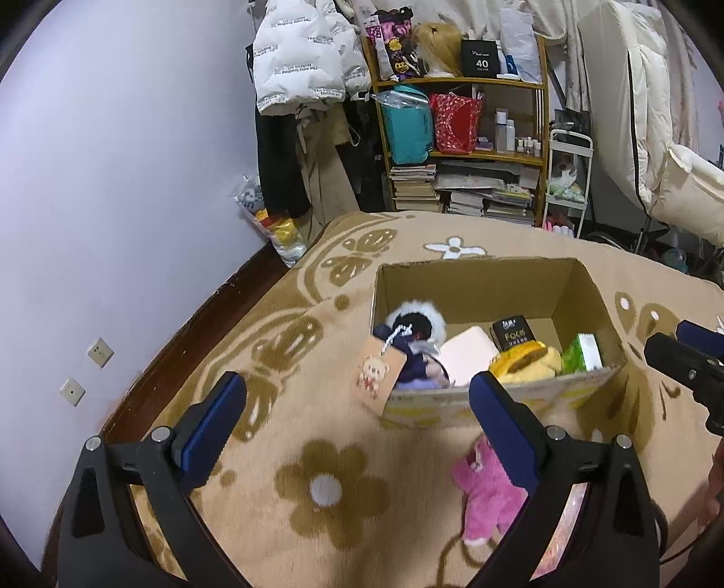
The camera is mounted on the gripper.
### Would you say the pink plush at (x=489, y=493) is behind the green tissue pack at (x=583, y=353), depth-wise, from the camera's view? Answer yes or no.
No

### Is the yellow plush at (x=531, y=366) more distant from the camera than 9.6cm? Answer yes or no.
Yes

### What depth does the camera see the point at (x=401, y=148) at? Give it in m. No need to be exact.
Approx. 1.00m

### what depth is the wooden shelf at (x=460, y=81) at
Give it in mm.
Approx. 772mm

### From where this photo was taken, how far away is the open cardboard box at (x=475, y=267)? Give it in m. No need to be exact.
Approx. 0.28m

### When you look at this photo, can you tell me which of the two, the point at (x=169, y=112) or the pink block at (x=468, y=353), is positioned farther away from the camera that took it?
The point at (x=169, y=112)

